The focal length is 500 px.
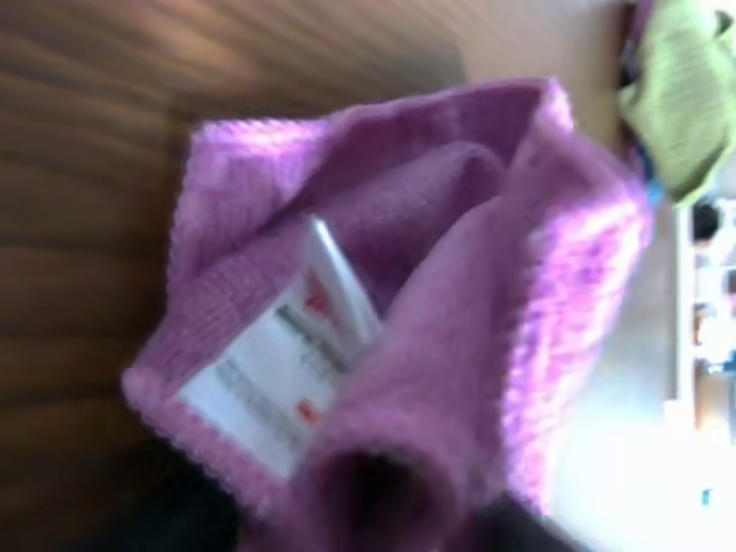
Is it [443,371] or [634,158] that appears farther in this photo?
[634,158]

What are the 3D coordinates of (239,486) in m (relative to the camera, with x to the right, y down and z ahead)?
(-0.018, 0.029, 0.068)

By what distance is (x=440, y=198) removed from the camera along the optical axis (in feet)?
0.342

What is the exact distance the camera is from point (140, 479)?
8.2cm

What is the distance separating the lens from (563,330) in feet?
0.255

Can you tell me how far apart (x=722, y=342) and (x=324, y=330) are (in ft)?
4.705

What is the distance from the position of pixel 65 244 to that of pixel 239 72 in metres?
0.050

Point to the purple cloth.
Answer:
[451,230]

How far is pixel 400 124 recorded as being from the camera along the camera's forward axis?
0.110 meters

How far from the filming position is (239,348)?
3.08 inches

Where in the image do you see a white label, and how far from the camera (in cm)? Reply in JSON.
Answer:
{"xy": [275, 368], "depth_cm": 7.7}

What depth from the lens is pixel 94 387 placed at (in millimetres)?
75

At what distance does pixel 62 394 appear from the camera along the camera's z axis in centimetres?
7.1

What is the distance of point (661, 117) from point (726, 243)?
100.7 centimetres

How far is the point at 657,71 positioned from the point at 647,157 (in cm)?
7.6

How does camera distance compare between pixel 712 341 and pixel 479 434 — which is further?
pixel 712 341

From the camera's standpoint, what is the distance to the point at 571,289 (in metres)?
0.077

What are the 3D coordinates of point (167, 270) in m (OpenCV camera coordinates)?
(-0.036, -0.001, 0.086)

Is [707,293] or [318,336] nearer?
[318,336]
